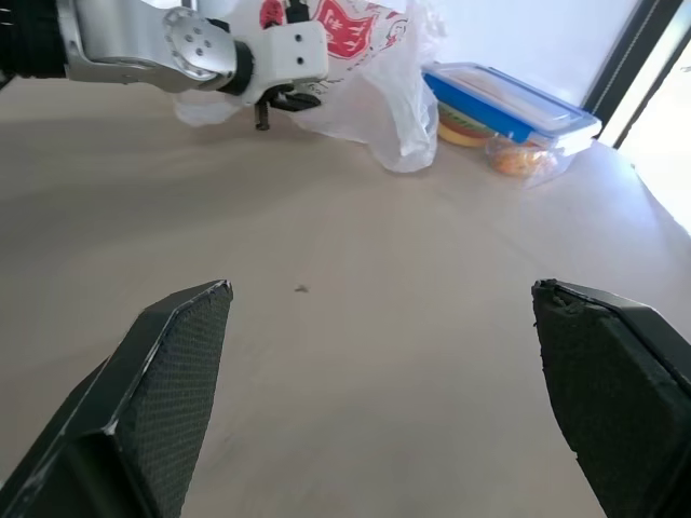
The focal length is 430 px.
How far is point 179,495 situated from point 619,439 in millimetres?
72

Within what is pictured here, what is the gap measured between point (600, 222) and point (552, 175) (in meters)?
0.098

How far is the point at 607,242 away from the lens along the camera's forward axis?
1.404ft

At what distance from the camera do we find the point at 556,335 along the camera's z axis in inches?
3.43

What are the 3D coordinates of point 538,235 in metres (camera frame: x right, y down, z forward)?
(0.194, -0.023, 0.414)

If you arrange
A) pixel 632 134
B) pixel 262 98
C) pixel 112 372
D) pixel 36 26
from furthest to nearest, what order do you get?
pixel 632 134
pixel 262 98
pixel 36 26
pixel 112 372

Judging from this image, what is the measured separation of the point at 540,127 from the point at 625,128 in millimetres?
666

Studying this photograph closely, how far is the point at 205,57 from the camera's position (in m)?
0.320

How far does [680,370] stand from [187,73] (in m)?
0.338

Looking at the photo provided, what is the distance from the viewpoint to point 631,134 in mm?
962

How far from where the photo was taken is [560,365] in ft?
0.281

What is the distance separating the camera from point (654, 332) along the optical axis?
0.067 meters

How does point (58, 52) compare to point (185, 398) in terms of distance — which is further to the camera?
point (58, 52)

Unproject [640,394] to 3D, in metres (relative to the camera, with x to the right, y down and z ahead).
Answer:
(0.045, 0.020, 0.063)

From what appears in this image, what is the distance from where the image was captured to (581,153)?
0.617m

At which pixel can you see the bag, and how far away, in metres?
[367, 77], 0.440 metres

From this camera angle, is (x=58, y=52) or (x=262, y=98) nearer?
(x=58, y=52)

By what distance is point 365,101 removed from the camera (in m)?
0.455
